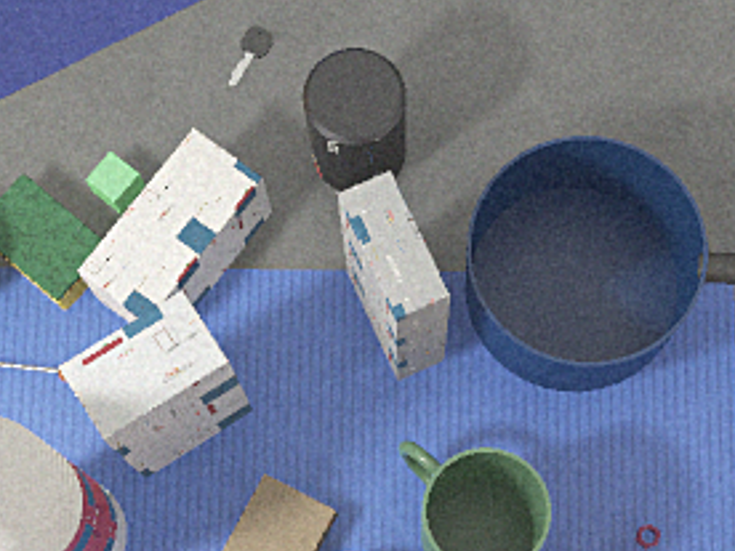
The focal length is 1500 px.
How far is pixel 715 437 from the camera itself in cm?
111.4

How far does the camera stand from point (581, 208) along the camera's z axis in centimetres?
116.5

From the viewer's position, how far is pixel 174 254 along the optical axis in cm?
108.6

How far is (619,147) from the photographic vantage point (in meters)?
1.09
